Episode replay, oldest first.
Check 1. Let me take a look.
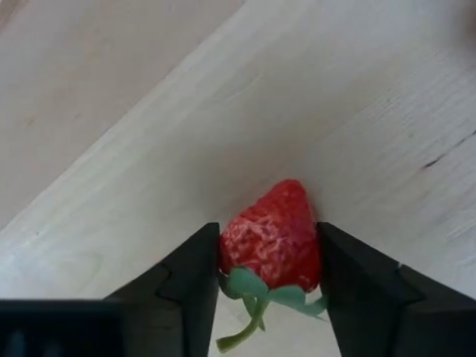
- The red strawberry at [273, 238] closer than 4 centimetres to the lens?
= No
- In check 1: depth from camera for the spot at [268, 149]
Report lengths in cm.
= 11.6
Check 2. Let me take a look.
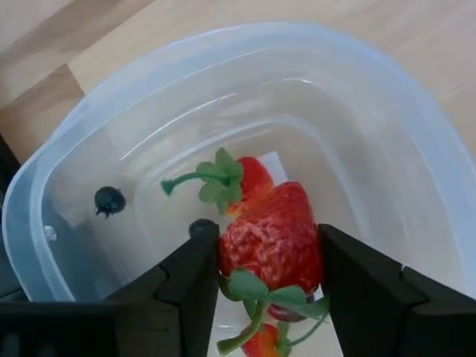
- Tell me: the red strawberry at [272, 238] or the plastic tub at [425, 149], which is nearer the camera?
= red strawberry
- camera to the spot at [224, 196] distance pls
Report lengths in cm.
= 11.7
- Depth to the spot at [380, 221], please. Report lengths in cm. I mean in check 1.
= 12.0
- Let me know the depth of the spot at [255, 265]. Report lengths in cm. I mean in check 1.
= 9.4
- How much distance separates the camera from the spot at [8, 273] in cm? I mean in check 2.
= 16.1
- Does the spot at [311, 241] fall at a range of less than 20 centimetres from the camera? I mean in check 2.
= Yes
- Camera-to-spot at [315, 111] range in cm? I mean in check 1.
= 11.2
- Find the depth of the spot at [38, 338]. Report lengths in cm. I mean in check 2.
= 3.4
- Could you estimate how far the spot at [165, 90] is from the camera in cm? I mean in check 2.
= 15.5
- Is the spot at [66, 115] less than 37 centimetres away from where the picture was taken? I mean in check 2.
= Yes
